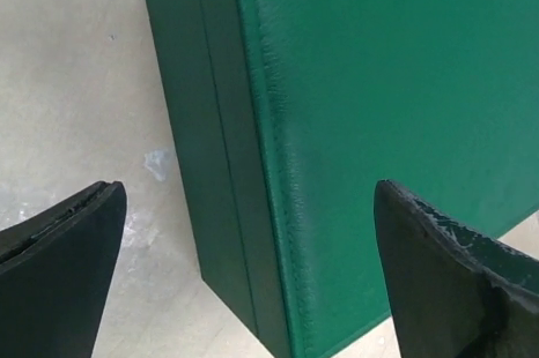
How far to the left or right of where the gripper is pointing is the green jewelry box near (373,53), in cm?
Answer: right by 4.6
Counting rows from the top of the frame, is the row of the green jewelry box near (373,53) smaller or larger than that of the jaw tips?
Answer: smaller
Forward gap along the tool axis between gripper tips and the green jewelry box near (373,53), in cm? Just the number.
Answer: 6.2
